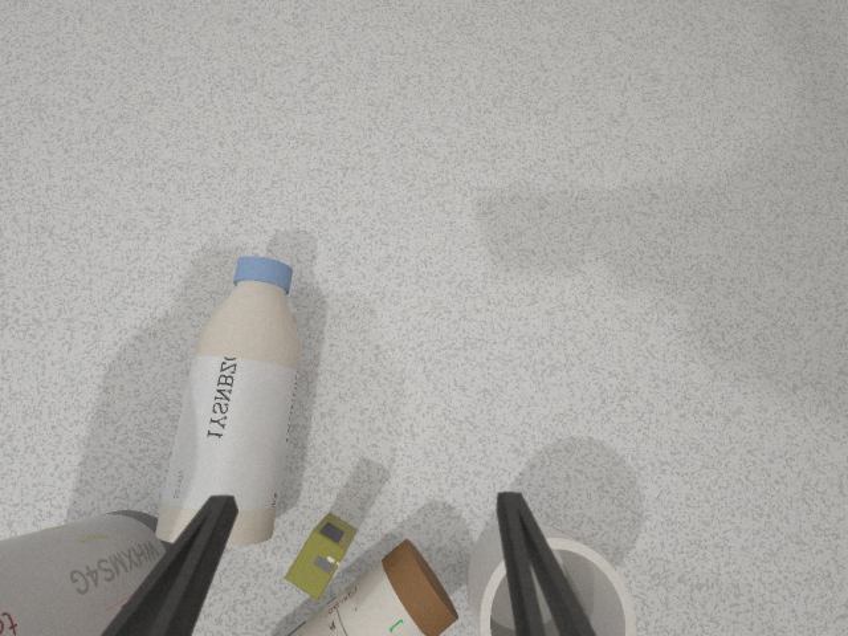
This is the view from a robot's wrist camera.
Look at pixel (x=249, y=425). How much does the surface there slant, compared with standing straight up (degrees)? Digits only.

58

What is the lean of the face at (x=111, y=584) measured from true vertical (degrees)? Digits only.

0

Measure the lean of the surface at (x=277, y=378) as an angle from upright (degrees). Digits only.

36

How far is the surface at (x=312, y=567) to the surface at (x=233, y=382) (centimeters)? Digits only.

9.1

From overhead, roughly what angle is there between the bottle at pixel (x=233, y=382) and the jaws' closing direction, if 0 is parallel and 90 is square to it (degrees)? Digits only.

84

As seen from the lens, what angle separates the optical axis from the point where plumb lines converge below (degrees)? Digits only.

14

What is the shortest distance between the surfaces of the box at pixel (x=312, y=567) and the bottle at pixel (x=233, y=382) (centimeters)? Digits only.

1.7

